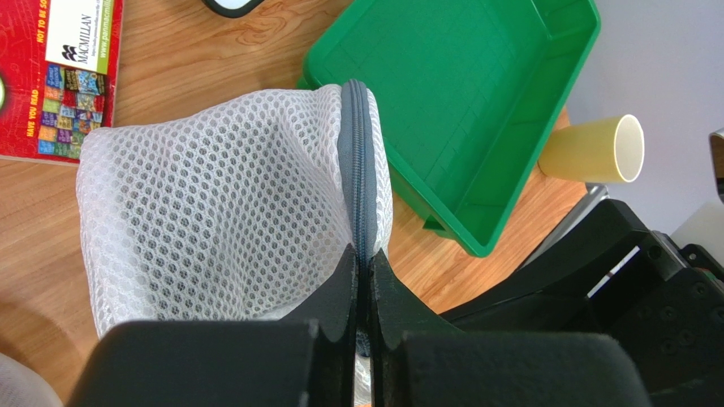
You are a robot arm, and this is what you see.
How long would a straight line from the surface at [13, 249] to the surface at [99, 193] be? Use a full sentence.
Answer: The surface at [99, 193] lies at a distance from the surface at [13, 249] of about 12.4 centimetres.
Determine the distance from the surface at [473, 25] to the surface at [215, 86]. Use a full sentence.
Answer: From the surface at [473, 25] to the surface at [215, 86] it is 30.6 centimetres.
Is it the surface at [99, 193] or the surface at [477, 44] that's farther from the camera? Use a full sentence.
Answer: When the surface at [99, 193] and the surface at [477, 44] are compared by camera distance, the farther is the surface at [477, 44].
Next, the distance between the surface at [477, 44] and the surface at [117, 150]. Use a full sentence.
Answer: The vector from the surface at [477, 44] to the surface at [117, 150] has a length of 39.8 centimetres.
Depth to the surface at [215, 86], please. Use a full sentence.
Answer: The surface at [215, 86] has a depth from the camera of 27.1 centimetres.
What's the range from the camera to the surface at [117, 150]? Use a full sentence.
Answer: From where the picture was taken, the surface at [117, 150] is about 15.3 centimetres away.
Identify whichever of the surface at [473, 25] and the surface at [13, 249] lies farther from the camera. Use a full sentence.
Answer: Of the surface at [473, 25] and the surface at [13, 249], the camera is farther from the surface at [473, 25].
